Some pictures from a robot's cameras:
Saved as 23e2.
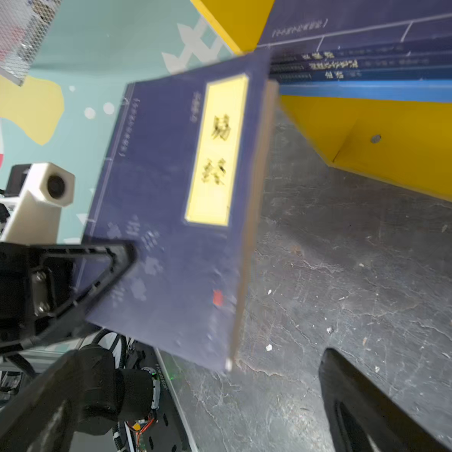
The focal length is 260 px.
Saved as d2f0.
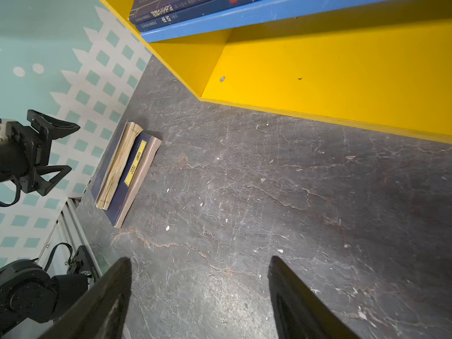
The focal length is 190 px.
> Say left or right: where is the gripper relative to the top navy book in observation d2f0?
Right.
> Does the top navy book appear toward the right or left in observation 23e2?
Right.
